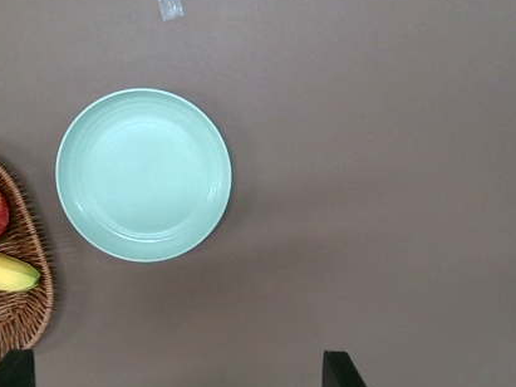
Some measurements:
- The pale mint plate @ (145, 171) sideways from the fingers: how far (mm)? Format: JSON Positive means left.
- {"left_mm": 66}
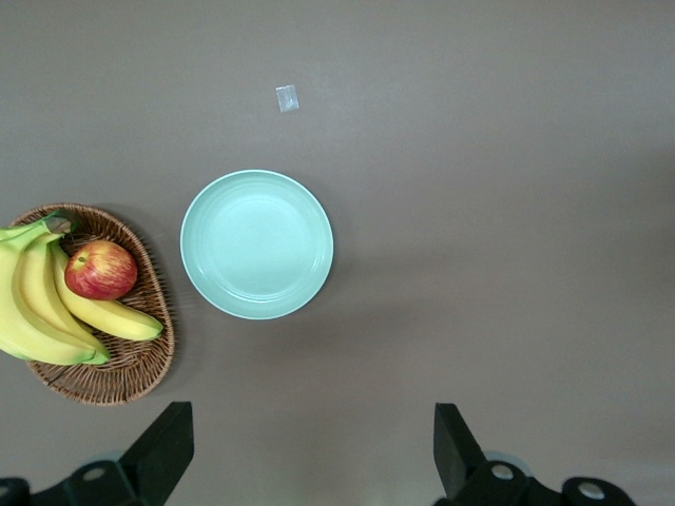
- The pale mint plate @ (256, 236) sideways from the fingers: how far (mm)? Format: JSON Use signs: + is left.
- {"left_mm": 102}
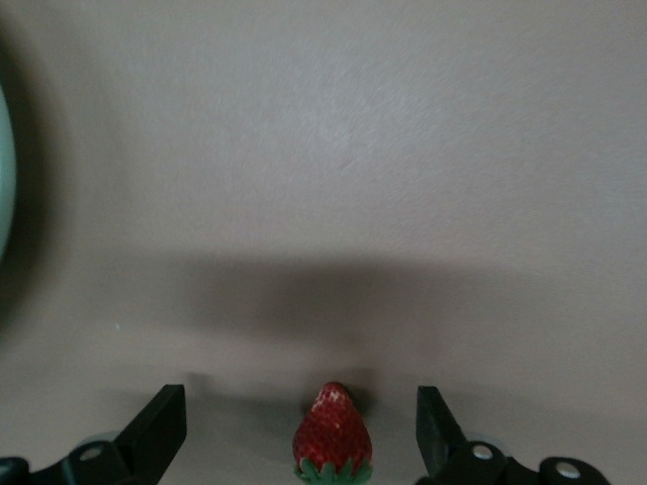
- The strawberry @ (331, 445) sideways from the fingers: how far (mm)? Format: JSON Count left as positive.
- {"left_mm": -12}
